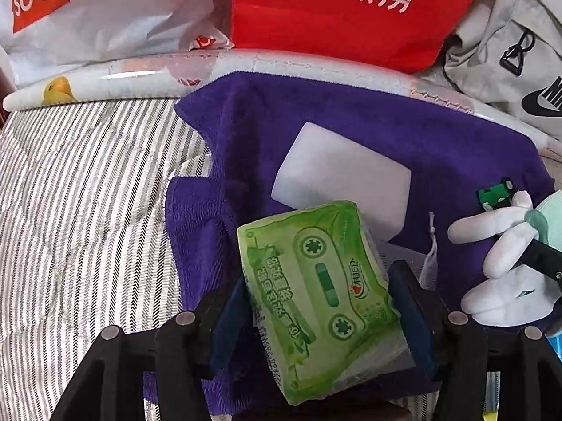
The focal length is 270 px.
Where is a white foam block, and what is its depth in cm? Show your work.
Position in the image: (324, 168)
Edge pixels: (285, 158), (406, 209)
Size in the image = √((406 - 285)² + (209 - 158)²) = 131 px
Real size ≈ 8.0 cm
Distance from the camera = focal length × real size / size in the image = 270 × 8.0 / 131 = 16.5 cm
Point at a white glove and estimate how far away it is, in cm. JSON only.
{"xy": [519, 296], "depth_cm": 15.4}
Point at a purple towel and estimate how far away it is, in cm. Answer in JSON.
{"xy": [250, 118], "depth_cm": 16.9}
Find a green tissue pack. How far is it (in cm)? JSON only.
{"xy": [326, 318], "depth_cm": 9.3}
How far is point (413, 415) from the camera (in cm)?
13.5
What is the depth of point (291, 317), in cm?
9.2
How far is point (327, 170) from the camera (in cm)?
15.9
